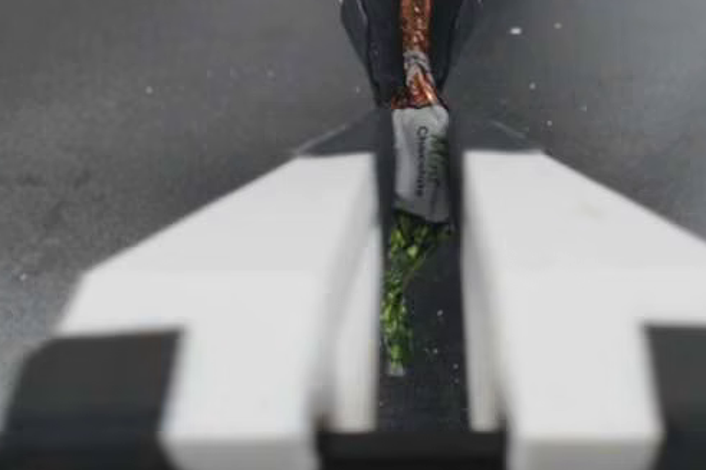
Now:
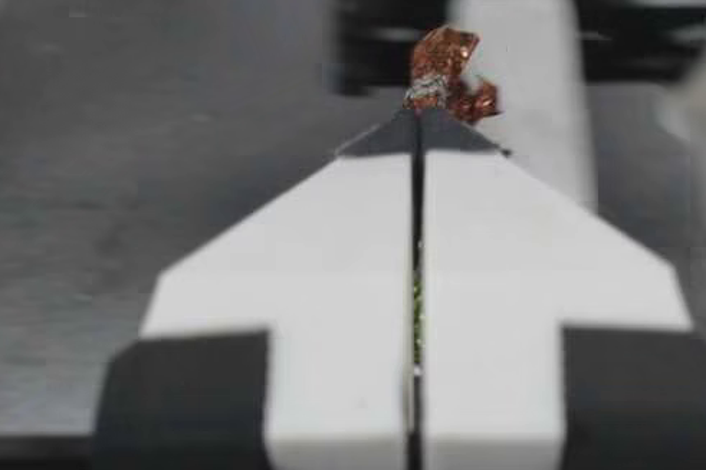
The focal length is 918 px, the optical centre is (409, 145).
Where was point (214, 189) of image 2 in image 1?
[163, 163]
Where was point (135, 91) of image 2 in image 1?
[81, 59]
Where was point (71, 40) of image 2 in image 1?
[14, 6]
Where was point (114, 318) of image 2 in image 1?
[55, 298]
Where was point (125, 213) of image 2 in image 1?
[69, 188]
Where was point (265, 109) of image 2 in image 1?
[217, 80]
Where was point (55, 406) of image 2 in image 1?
out of view
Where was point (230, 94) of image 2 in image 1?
[181, 63]
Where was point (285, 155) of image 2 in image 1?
[237, 128]
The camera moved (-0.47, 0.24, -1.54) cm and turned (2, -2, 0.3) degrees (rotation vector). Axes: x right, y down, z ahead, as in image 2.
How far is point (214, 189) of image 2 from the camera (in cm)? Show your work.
Match in image 1: (163, 163)
Lens distortion: small
With the camera's turn undone = (163, 163) rotated by (-2, 2, -0.3) degrees = (197, 196)
Parallax in x = 197 - 214 = -17 px
Pixels from centre = 197 - 409 = -212 px
Depth = (focal length * move right - pixels from centre * move ahead) / parallax = (918 * (-0.47) - (-212) * (-1.54)) / (-17) = (-431.46 - 326.48) / (-17) = -757.94 / (-17) = 44.6 cm
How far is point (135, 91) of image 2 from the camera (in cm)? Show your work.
Match in image 1: (81, 59)
Lens distortion: small
With the camera's turn undone = (81, 59) rotated by (-2, 2, -0.3) degrees = (117, 94)
Parallax in x = 117 - 135 = -18 px
Pixels from centre = 117 - 409 = -292 px
Depth = (focal length * move right - pixels from centre * move ahead) / parallax = (918 * (-0.47) - (-292) * (-1.54)) / (-18) = (-431.46 - 449.68) / (-18) = -881.14 / (-18) = 49.0 cm
